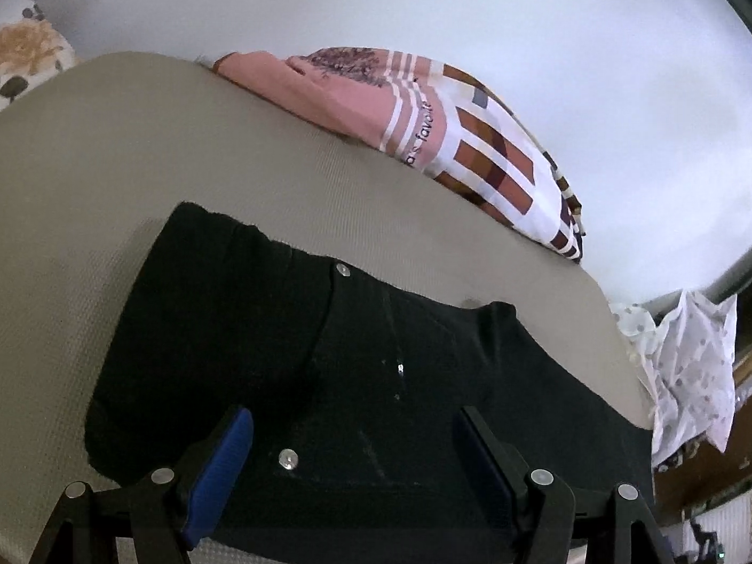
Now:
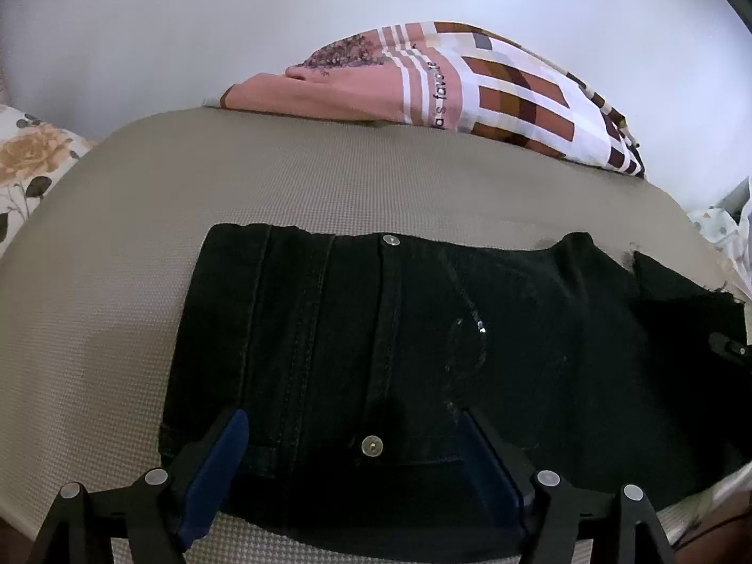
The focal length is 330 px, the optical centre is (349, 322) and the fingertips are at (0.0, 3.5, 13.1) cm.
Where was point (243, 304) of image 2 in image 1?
[196, 296]
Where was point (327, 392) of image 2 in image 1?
[259, 401]
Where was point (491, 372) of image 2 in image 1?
[406, 413]
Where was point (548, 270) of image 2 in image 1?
[470, 332]
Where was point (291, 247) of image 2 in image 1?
[252, 250]
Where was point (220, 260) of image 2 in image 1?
[182, 243]
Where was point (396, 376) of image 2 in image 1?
[323, 398]
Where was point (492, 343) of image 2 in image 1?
[411, 388]
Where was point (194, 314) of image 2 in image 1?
[145, 294]
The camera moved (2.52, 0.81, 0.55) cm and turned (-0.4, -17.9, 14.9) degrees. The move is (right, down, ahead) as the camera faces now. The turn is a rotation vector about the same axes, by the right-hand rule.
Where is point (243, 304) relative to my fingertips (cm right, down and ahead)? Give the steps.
Same point in image 1: (196, 296)
Lens distortion: too large to triangulate
Depth ≈ 15.2 cm
Right of the camera ≈ -5.1 cm
Down from the camera ≈ -0.9 cm
From the fingertips = (right, down, depth) - fingertips = (-5.1, -0.9, 15.2) - (0.0, 3.5, 13.1) = (-5.1, -4.4, 2.1) cm
Is that point where the fingertips would close? no
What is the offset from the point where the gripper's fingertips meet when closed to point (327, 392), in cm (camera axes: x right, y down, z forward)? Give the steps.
Same point in image 1: (259, 401)
Lens distortion: small
With the camera's turn undone = (259, 401) rotated by (0.4, 17.9, -14.9) degrees = (385, 403)
Parallax in x = 385 - 327 = 58 px
Pixels from centre = 385 - 349 = 36 px
Depth = (focal length × move right - pixels from centre × move ahead) / parallax = (330 × 2.52 - 36 × 0.55) / 58 = (831.6 - 19.8) / 58 = 811.8 / 58 = 14.0 cm
Right of the camera = (x - centre x) × depth / focal length = (327 - 349) × 14.0 / 330 = -0.9 cm
Down from the camera = (y - centre y) × depth / focal length = (392 - 322) × 14.0 / 330 = 3.0 cm
From the fingertips = (right, down, depth) - fingertips = (-0.9, 3.0, 14.0) - (0.0, 3.5, 13.1) = (-0.9, -0.5, 0.9) cm
Is that point where the fingertips would close? maybe
